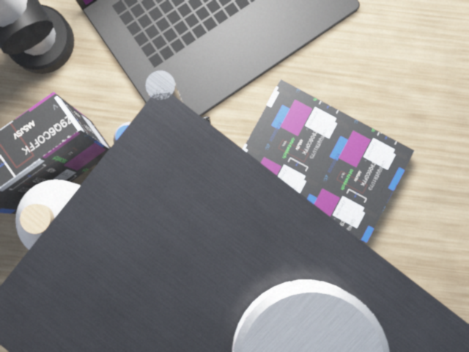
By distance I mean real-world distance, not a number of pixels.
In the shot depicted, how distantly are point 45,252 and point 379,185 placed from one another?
0.65 metres

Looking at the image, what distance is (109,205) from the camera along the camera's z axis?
0.41m

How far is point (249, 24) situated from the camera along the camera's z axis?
101.2 cm

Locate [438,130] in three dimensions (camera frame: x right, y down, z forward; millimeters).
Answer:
(298, -66, 1012)

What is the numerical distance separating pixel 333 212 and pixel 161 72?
1.949ft

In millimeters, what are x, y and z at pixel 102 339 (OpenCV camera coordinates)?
(-77, 95, 403)

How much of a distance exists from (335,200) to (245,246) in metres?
0.58

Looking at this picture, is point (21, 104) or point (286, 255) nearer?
point (286, 255)

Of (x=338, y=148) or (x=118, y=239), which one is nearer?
(x=118, y=239)

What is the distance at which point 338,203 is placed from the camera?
971mm

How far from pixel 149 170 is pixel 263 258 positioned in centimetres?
8.5

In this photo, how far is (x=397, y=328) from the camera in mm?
404

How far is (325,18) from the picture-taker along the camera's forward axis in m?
1.01

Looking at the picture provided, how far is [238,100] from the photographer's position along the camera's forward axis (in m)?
1.01

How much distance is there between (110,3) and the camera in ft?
3.33

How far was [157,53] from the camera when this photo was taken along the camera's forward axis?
100.7cm

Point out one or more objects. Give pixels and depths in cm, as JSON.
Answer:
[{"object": "box", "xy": [46, 149], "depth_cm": 79.1}]
